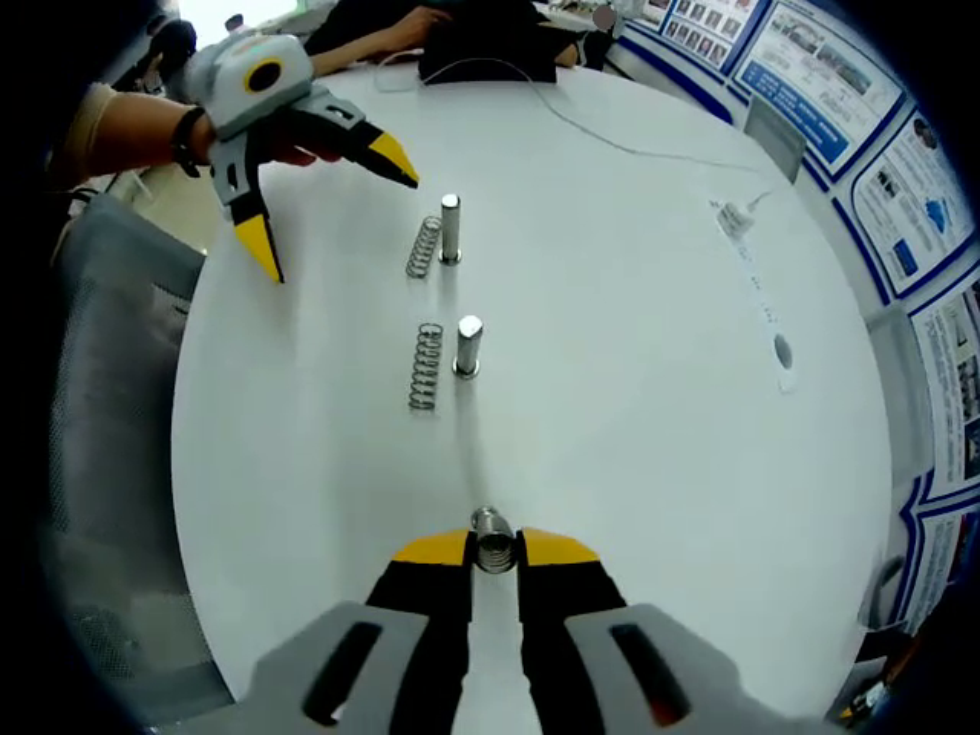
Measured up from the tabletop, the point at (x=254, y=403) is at 0.0 inches.
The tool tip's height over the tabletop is 2.2 inches.
